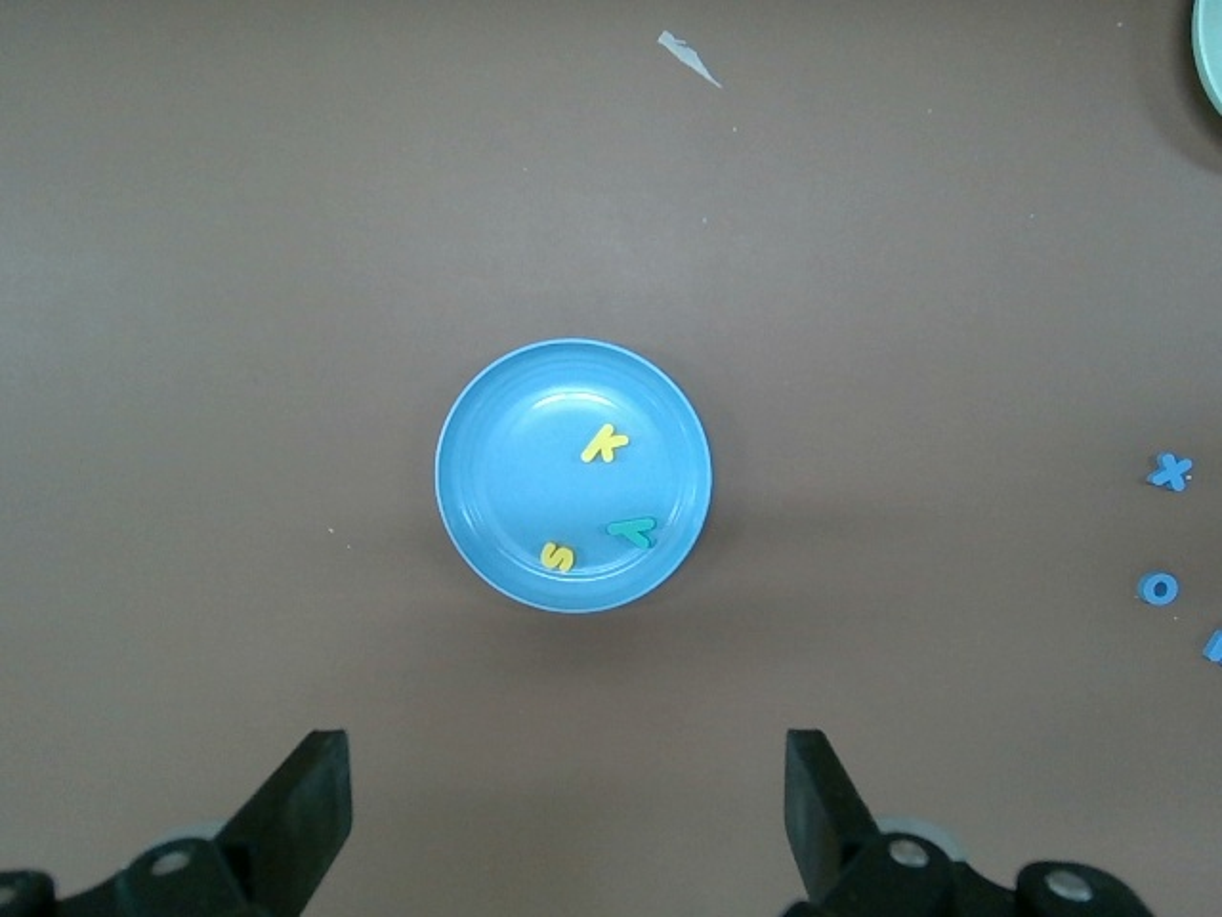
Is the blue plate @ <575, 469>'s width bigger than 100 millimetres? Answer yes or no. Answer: yes
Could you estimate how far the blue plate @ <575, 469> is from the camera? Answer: 21.4 inches
